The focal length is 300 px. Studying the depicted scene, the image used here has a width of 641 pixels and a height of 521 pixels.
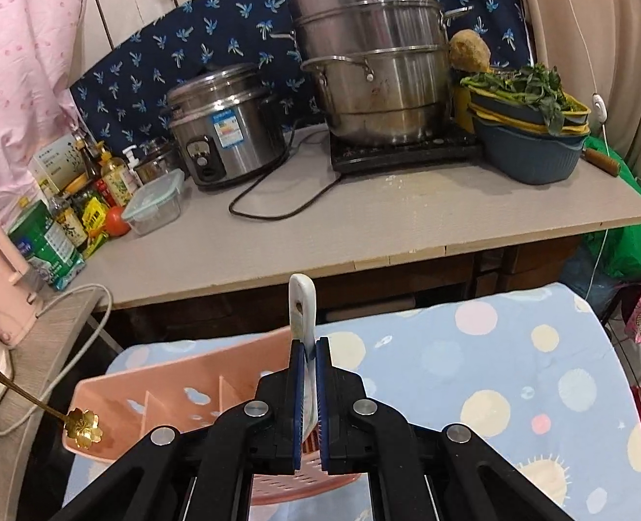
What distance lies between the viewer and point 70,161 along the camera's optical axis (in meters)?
0.71

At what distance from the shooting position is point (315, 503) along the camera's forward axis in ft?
0.62

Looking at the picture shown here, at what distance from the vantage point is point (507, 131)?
14.43 inches

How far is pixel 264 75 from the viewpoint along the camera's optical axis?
73.3 cm

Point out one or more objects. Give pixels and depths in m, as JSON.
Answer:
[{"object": "pink perforated utensil holder", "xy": [173, 400], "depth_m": 0.180}, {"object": "white ceramic spoon", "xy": [302, 302], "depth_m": 0.106}]

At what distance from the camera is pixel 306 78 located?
0.75 metres

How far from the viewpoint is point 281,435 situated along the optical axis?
6.9 cm

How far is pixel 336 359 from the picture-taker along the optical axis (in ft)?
0.98

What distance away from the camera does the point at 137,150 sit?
827mm

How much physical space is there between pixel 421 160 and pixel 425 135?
0.161ft

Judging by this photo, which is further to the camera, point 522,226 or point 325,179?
point 325,179

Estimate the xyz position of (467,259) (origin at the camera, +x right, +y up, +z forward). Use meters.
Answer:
(0.274, 0.004, 0.515)

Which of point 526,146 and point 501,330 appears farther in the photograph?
point 526,146

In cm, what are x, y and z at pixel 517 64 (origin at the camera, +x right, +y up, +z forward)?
(52.2, 52.4, 53.7)

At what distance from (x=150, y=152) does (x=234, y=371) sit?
85.0 centimetres

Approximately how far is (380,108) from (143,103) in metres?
0.79

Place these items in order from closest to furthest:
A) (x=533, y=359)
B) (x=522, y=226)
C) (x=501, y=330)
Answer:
(x=533, y=359) → (x=501, y=330) → (x=522, y=226)

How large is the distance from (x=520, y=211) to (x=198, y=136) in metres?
0.60
